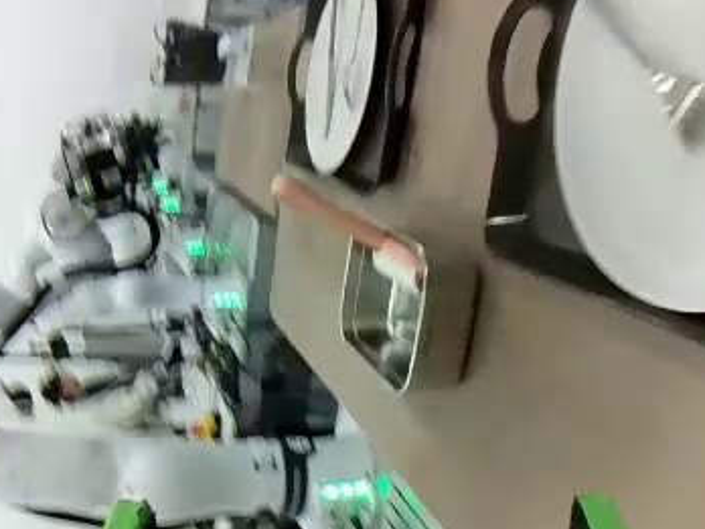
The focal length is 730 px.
Comparing how far the point at (x=416, y=465) and the point at (x=298, y=234) are from the camera, the farther is the point at (x=298, y=234).
The estimated distance from the point at (x=416, y=465) to the point at (x=175, y=455) is 19 in.
Measured point to point, the point at (x=181, y=35) and the point at (x=383, y=341) are 76 in apart.
The distance of the point at (x=227, y=169) from the point at (x=298, y=234) is about 71 in.
The distance from the camera to the point at (x=227, y=169) exceeds that to the point at (x=383, y=341) by 83 in.
The point at (x=181, y=35) is at a depth of 92 in.
Relative to the camera, the point at (x=584, y=327) sits at a depth of 18 in.
The picture puts the point at (x=175, y=455) at a depth of 40 in.
